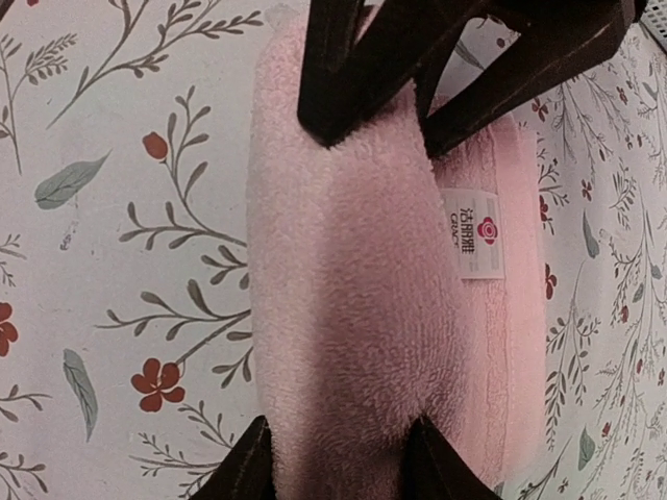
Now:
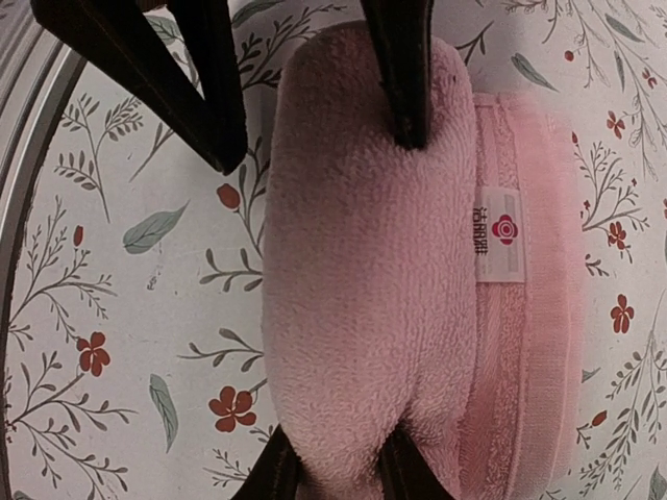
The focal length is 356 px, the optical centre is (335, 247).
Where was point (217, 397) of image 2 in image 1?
[140, 371]
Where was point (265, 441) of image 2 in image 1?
[196, 419]
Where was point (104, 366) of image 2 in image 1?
[11, 343]
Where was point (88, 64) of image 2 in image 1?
[16, 0]
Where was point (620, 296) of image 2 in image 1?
[544, 264]
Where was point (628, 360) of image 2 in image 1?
[553, 325]
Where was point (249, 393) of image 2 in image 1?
[176, 364]
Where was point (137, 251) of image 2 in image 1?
[50, 206]
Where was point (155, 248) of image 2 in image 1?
[71, 202]
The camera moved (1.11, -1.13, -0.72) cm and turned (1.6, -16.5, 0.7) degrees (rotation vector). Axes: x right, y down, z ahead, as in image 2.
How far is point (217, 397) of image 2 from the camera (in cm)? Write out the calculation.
In image 1: (140, 371)
Lens distortion: too large to triangulate
Depth ≈ 11.6 cm
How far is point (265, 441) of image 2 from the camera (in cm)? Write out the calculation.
In image 1: (196, 419)
Lens distortion: too large to triangulate
Depth ≈ 11.5 cm
